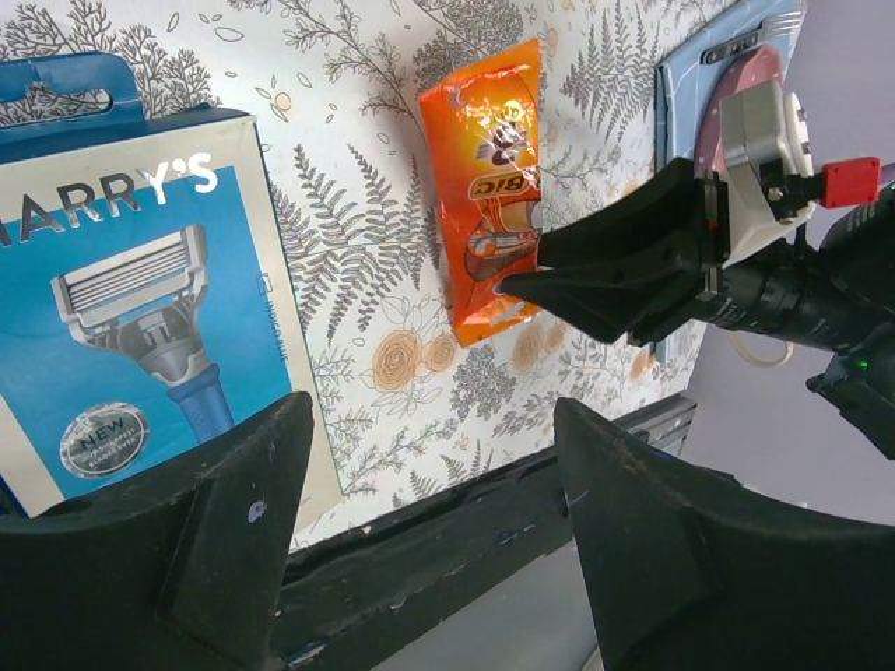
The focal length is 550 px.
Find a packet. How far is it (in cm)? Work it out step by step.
Pixel: (490, 196)
Edges: (437, 192), (540, 192)
Span in the image = 540 − 437 = 103 px
True span ≈ 5.7 cm
Depth = focal length × true span / span in the image = 550 × 5.7 / 103 = 30.4 cm
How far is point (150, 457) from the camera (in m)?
0.20
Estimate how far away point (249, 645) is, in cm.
10.2
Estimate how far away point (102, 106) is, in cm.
16.9
